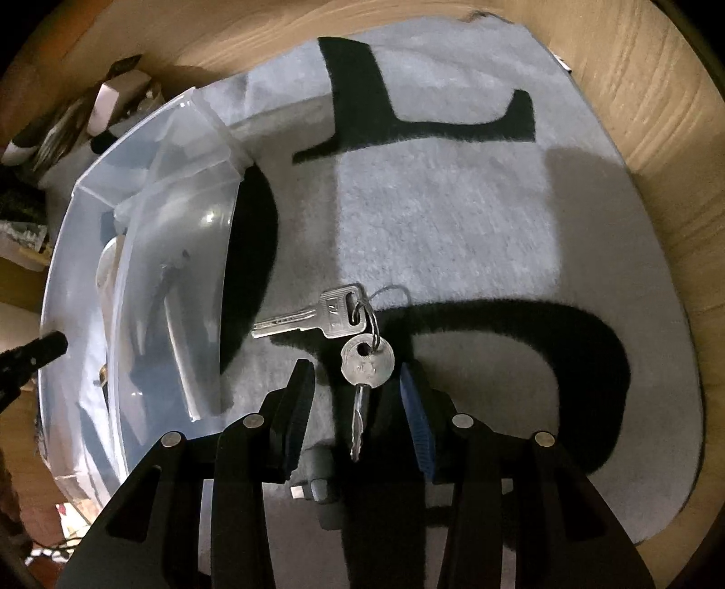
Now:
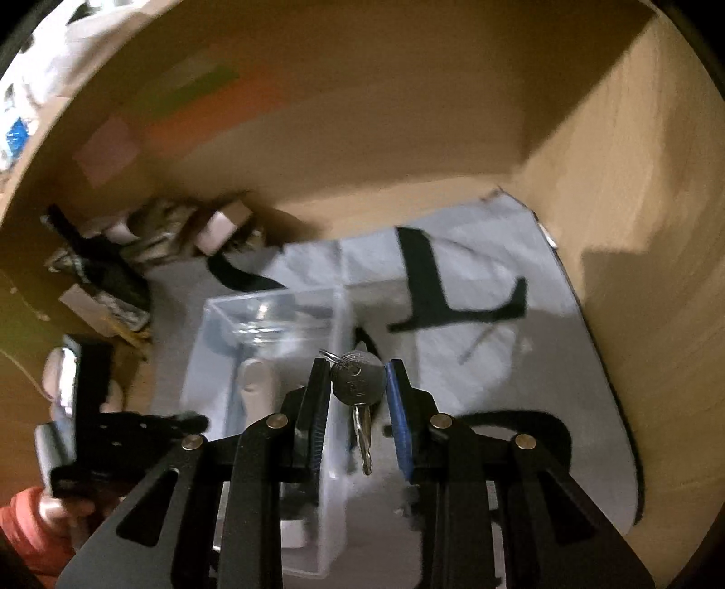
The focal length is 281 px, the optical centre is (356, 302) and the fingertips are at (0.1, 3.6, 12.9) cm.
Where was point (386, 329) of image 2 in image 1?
[291, 160]
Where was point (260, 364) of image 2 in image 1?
[118, 243]
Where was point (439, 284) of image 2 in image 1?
[382, 91]
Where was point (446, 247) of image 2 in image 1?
[395, 52]
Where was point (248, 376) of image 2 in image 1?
[104, 263]
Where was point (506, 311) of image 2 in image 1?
[500, 129]
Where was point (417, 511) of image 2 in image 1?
[339, 494]
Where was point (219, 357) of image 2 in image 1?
[89, 249]
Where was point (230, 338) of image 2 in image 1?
[108, 222]
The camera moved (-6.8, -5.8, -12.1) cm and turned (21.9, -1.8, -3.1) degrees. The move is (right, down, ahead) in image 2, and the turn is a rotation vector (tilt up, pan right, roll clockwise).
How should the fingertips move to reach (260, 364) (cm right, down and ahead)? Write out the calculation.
Same point in image 1: (118, 243)
Lens distortion: too large to triangulate
Estimated depth ~ 27.4 cm
Right of the camera ~ -10.0 cm
Down from the camera ~ 6.5 cm
From the fingertips = (right, down, depth) - fingertips = (-10.0, 6.5, 27.4) - (0.1, 3.6, 12.9) = (-10.1, 2.9, 14.5) cm
Between the fingers? no
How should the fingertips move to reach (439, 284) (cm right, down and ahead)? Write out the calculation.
Same point in image 1: (382, 91)
Lens distortion: too large to triangulate
Estimated depth ~ 32.7 cm
Right of the camera ~ 10.0 cm
Down from the camera ~ -2.2 cm
From the fingertips = (right, down, depth) - fingertips = (10.0, -2.2, 32.7) - (0.1, 3.6, 12.9) = (9.9, -5.8, 19.8) cm
Between the fingers? no
